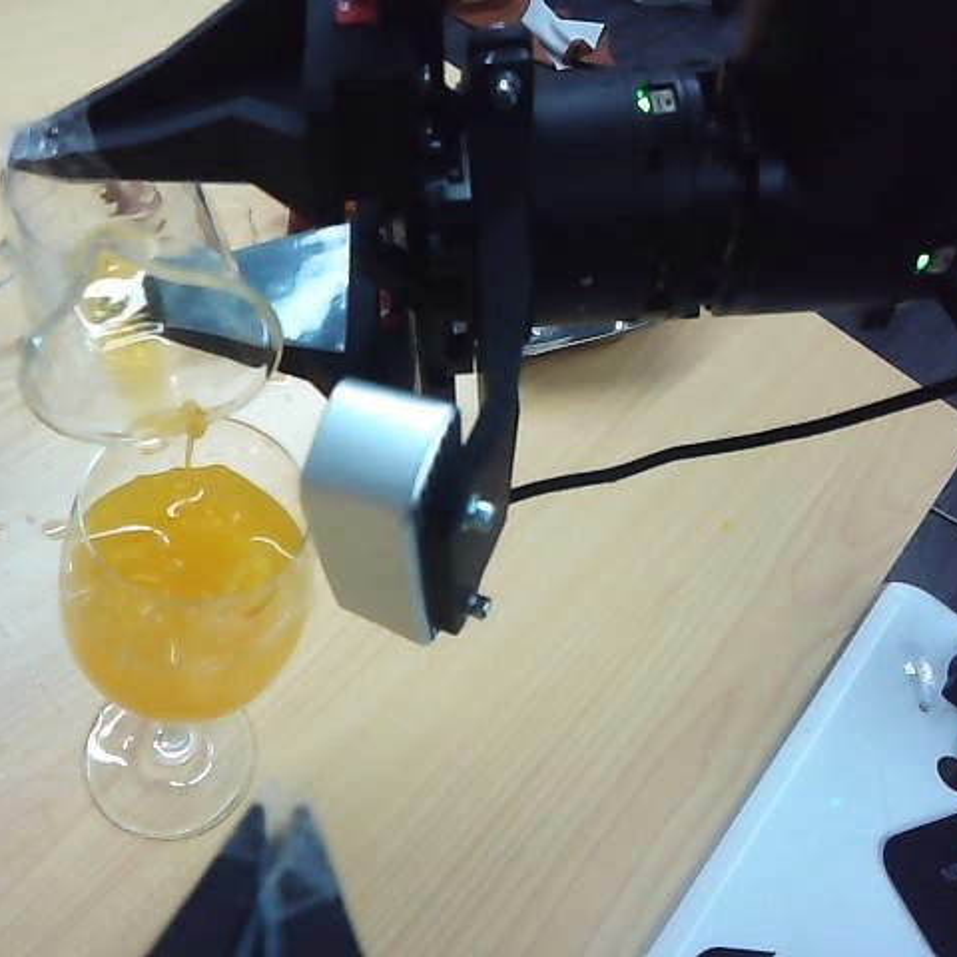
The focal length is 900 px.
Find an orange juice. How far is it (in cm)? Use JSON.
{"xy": [188, 583], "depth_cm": 26.7}
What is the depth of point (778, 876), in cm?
42.7
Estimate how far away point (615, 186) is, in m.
0.20
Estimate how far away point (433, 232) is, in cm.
19.2
